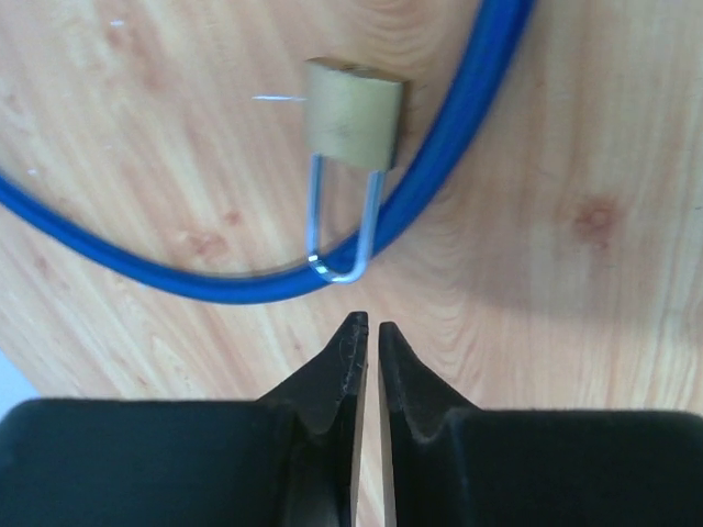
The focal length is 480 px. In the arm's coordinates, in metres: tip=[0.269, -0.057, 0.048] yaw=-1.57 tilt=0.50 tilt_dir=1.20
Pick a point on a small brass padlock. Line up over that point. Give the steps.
Small brass padlock: at (354, 103)
Where the gripper would land: (417, 265)
Error right in the image ≈ -0.016 m
Error up in the image ≈ 0.062 m
Image right, in the arm's axes = (cos(yaw), sin(yaw)) = (cos(-1.57), sin(-1.57)) = (0.001, -1.000)
Image up, in the arm's axes = (-sin(yaw), cos(yaw)) = (1.000, 0.001)
Move = error right × image right + error up × image up = -0.016 × (0.001, -1.000) + 0.062 × (1.000, 0.001) = (0.062, 0.016) m
Goal = tip + move = (0.269, -0.057) + (0.062, 0.016) = (0.331, -0.041) m
Length of the move = √(0.062² + 0.016²) = 0.064 m
Lined up to begin with (within 0.02 m)? 0.064 ≥ 0.02, so no
